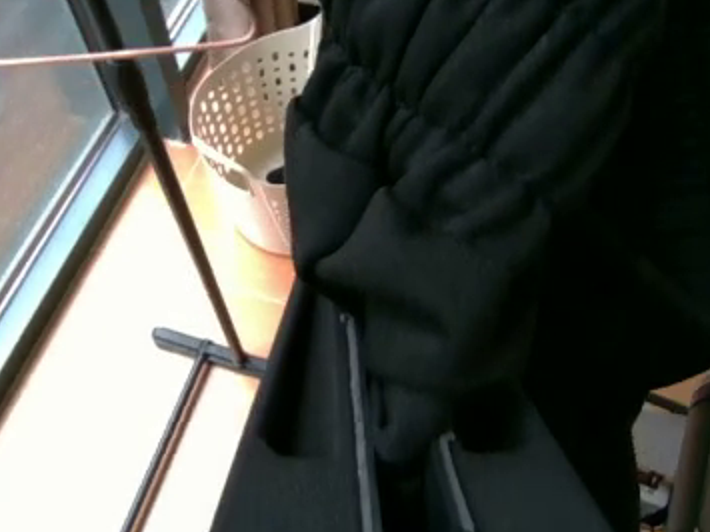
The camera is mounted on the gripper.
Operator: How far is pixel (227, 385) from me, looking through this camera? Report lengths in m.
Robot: ~1.36 m
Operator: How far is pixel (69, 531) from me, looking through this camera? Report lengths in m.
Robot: ~1.22 m
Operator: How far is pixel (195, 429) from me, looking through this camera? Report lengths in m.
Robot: ~1.32 m
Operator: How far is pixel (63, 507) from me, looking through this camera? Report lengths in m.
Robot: ~1.25 m
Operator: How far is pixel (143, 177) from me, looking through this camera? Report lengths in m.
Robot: ~1.62 m
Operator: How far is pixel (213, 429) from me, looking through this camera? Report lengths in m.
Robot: ~1.32 m
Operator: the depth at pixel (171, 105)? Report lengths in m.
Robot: ~1.60 m
